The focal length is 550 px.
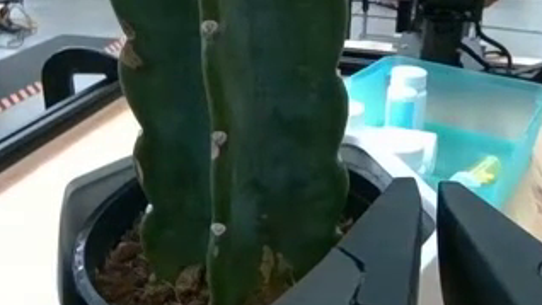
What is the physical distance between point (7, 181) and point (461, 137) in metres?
0.441

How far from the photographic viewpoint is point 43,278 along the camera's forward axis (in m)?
0.419

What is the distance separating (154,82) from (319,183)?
5.7 cm

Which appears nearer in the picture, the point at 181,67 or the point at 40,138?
the point at 181,67

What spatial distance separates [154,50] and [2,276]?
316 millimetres

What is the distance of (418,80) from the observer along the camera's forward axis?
510 millimetres

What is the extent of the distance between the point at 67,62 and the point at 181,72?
61.5 cm

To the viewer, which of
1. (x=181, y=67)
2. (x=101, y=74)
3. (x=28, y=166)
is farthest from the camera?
(x=101, y=74)

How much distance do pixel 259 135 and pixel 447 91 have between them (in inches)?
18.92

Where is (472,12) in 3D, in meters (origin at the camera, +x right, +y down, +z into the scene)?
(0.202, -0.141, 0.522)

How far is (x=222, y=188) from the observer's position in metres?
0.165

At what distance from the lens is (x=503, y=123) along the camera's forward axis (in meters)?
0.570

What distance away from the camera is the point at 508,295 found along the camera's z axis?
0.063m

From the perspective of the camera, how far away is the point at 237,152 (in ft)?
0.527

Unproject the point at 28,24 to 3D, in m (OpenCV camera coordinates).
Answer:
(-1.580, -0.863, 3.994)

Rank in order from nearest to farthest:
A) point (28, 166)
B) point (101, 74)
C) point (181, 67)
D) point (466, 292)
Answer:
point (466, 292)
point (181, 67)
point (28, 166)
point (101, 74)

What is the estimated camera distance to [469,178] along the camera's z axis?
0.498 m

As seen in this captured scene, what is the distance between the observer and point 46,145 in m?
0.605

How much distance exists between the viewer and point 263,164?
0.162 metres

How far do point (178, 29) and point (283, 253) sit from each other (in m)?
0.073

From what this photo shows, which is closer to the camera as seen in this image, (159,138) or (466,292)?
(466,292)

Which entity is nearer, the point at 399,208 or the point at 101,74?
the point at 399,208

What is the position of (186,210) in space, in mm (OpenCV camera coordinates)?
(-26, 18, 189)
